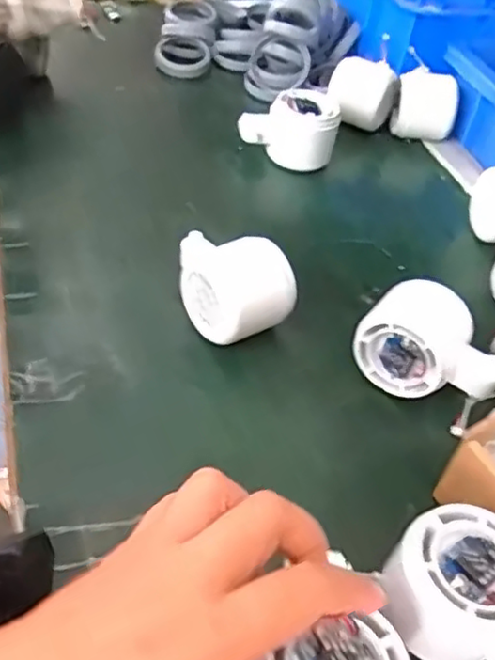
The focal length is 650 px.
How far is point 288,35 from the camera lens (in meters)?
0.663

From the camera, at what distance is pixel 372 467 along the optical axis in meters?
0.358

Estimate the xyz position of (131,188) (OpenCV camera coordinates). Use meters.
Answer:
(-0.095, -0.116, 0.530)

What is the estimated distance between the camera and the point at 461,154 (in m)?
0.651

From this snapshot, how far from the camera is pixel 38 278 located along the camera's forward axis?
0.430 metres

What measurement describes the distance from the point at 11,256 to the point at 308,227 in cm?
23.3

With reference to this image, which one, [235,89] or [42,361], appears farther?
[235,89]

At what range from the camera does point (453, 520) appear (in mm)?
290

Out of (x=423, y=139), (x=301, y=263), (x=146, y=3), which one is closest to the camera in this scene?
(x=301, y=263)

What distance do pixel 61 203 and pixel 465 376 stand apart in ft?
1.099

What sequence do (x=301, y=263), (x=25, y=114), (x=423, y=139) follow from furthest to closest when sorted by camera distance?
1. (x=423, y=139)
2. (x=25, y=114)
3. (x=301, y=263)

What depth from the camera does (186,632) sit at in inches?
8.13

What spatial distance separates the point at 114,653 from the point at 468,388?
264 millimetres

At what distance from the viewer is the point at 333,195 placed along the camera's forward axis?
1.879 ft

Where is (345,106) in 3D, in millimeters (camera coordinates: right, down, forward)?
(86, -198, 581)

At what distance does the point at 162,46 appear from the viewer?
68.7 centimetres

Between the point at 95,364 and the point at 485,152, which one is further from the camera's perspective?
the point at 485,152

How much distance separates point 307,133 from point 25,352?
313mm

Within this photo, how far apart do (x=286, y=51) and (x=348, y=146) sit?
0.141 metres

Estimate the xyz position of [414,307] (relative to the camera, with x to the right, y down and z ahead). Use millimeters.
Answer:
(103, -13, 401)

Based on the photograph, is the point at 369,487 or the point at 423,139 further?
the point at 423,139

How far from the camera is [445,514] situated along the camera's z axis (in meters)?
0.291

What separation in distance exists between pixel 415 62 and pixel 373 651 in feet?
1.913
